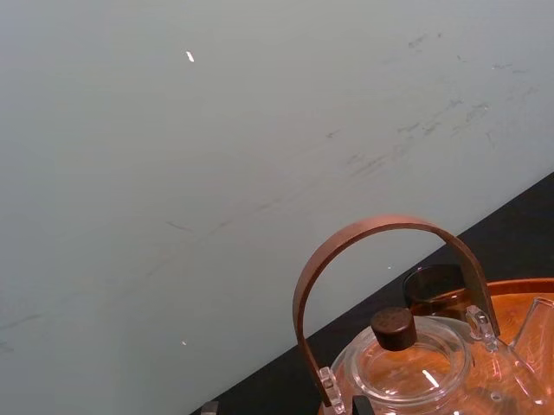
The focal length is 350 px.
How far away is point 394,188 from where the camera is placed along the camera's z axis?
462 mm

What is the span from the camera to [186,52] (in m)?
0.36

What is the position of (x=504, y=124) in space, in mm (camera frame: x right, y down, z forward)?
(327, -122, 496)

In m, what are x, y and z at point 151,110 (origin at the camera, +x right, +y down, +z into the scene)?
(-0.134, -0.102, 0.359)

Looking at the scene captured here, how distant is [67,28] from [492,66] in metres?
0.52

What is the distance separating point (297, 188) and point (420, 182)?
18.0 centimetres

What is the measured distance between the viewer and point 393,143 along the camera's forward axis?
0.45m

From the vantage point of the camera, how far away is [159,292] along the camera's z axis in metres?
0.40

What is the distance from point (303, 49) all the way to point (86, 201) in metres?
0.29

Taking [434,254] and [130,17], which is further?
[434,254]

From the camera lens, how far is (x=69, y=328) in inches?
15.03

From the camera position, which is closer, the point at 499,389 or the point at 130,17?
the point at 499,389

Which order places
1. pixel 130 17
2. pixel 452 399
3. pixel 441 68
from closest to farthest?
1. pixel 452 399
2. pixel 130 17
3. pixel 441 68

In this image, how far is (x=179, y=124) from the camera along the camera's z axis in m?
0.37

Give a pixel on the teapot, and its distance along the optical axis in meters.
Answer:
[416, 380], 0.195 meters

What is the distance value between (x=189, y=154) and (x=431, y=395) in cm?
31.1

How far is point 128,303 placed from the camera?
394mm

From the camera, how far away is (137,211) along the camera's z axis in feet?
1.23

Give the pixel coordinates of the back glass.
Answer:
[432,290]
